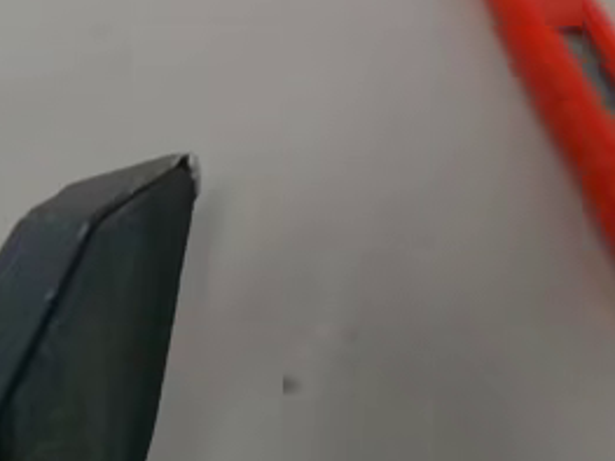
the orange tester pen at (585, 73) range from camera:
0.138m
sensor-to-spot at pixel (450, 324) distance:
0.123m
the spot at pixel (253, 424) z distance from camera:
0.113m
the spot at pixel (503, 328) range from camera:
0.124m
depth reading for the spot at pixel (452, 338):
0.122m
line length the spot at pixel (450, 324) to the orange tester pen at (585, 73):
0.046m
